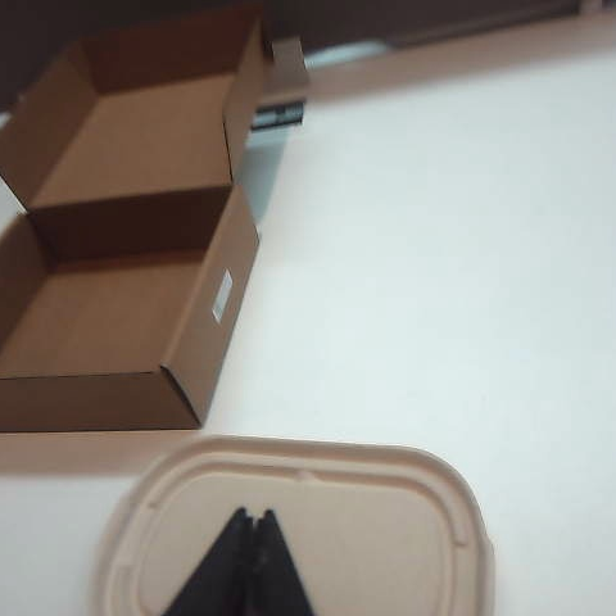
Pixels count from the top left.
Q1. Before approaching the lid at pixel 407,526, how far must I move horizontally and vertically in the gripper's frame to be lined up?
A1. 5.5 cm right; 16.8 cm down

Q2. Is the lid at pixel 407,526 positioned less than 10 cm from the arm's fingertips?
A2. No

